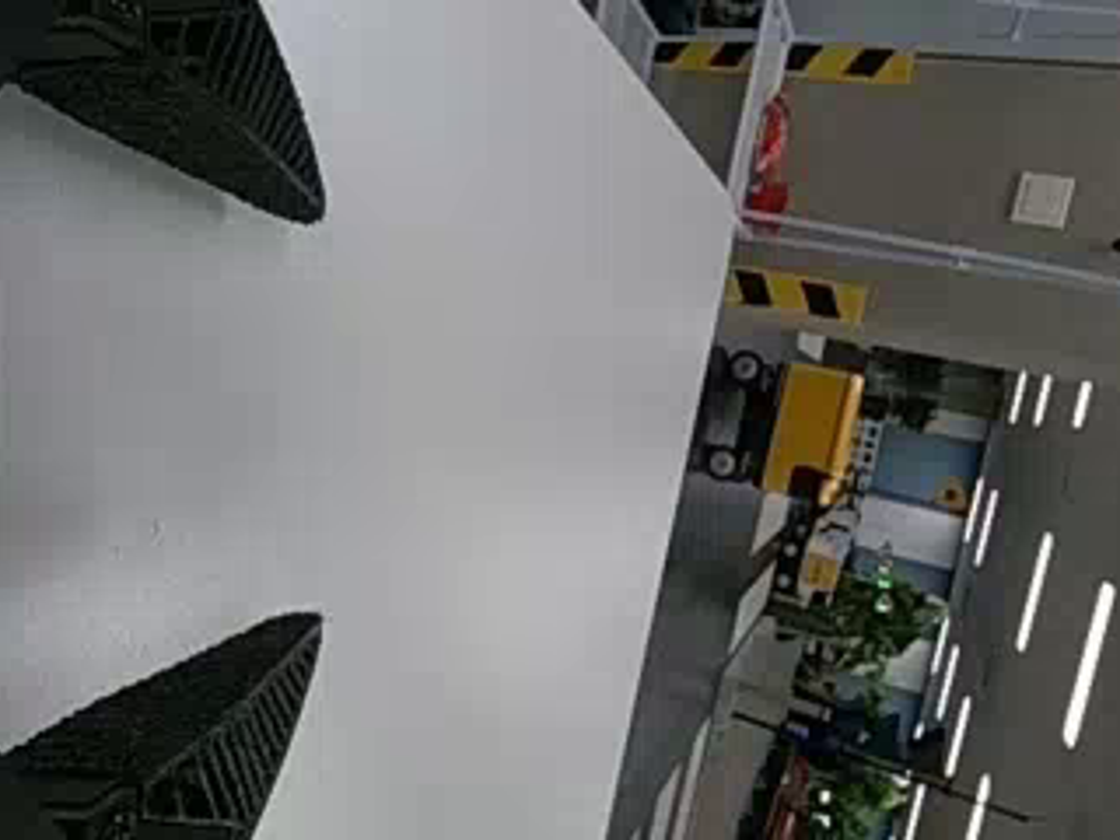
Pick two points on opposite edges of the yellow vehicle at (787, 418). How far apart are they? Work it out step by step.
Real size ~ 70.1 cm
Edges: (771, 491), (799, 364)
Size in the image = sqrt((799 - 771)**2 + (491 - 364)**2) = 130 px
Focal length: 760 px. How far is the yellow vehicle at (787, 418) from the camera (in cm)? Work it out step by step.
Distance = focal length * real size / size in the image = 760 * 70.1 / 130 = 409.8 cm
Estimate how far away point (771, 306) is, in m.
2.140
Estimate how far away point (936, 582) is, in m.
11.549
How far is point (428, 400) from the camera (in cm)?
26.4
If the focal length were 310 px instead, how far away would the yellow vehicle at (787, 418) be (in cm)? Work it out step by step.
Distance = focal length * real size / size in the image = 310 * 70.1 / 130 = 167.2 cm
